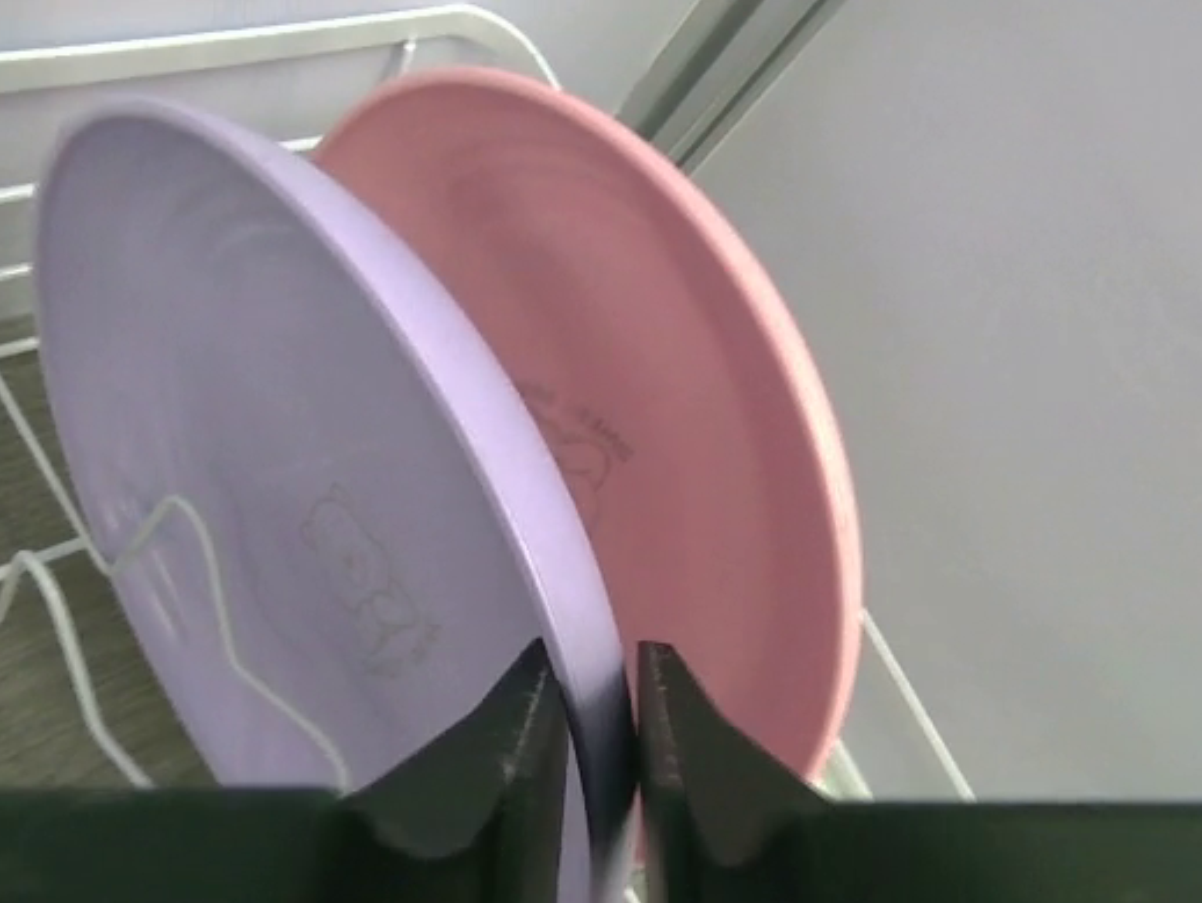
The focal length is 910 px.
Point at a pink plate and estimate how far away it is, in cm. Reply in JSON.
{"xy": [646, 340], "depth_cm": 19.1}
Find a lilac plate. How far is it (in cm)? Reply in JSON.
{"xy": [254, 354], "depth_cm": 18.0}
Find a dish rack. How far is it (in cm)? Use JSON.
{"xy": [12, 683], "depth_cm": 25.3}
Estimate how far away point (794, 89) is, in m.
0.341
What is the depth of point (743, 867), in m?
0.042
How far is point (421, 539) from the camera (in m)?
0.172
